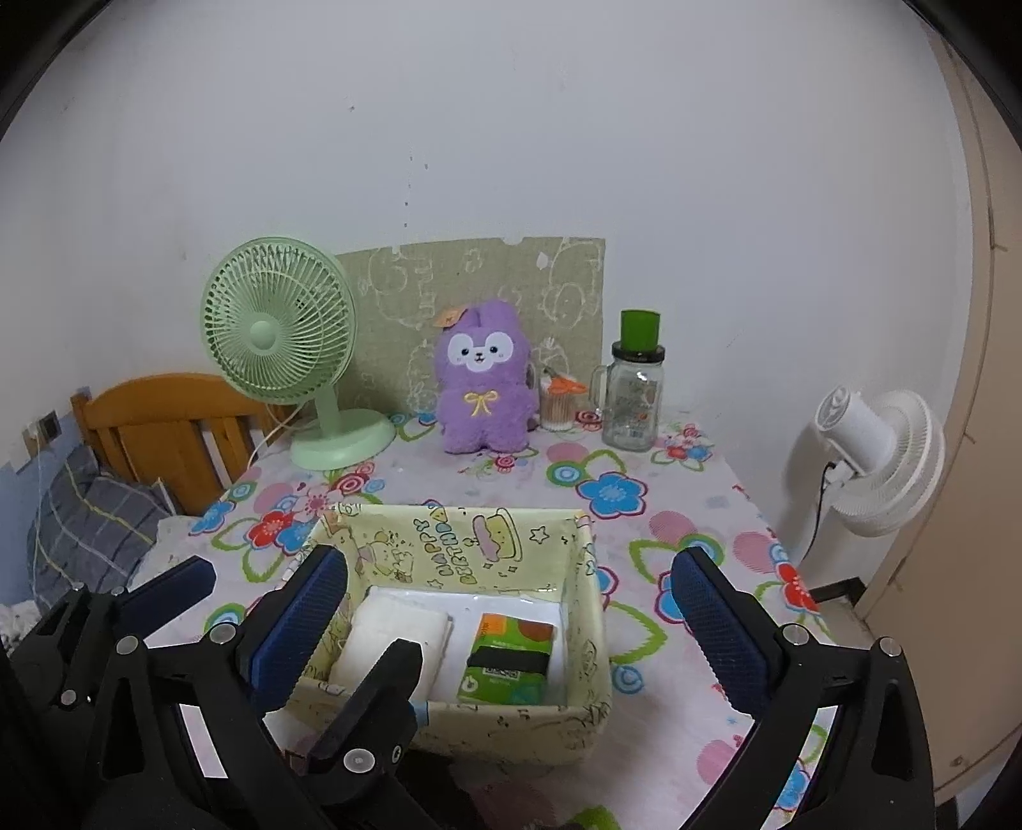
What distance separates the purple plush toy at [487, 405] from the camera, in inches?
Roughly 20.3 in
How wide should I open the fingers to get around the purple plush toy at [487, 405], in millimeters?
Roughly 123 mm
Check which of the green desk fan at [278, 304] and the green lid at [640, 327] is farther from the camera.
The green lid
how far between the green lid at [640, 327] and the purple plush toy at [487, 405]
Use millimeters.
Roughly 222 mm
